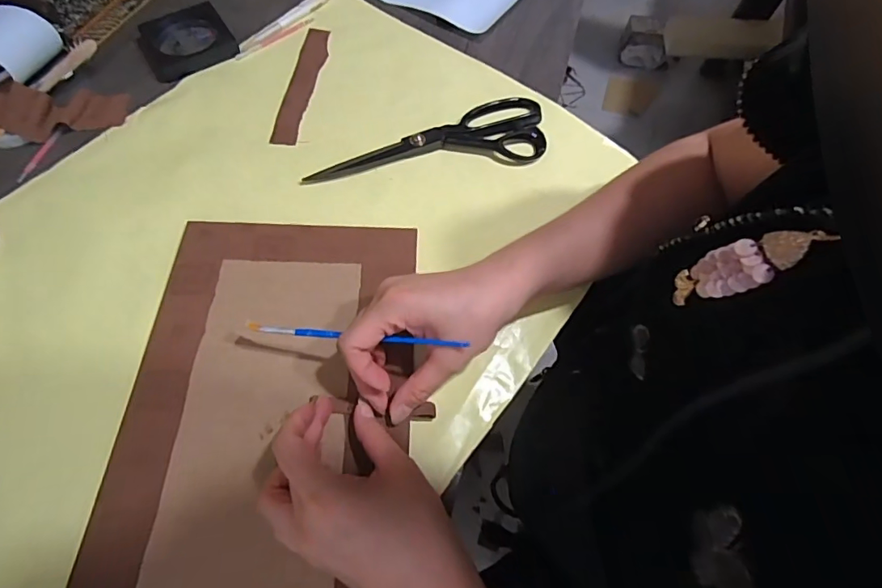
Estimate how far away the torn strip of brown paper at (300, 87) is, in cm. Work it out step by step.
Edge pixels: (322, 30), (280, 145)
True span: about 13.8 cm
Apparent span = sqrt((322 - 280)^2 + (145 - 30)^2) = 122 px
Focal length: about 490 px
Depth = focal length * true span / apparent span = 490 * 13.8 / 122 = 55.4 cm
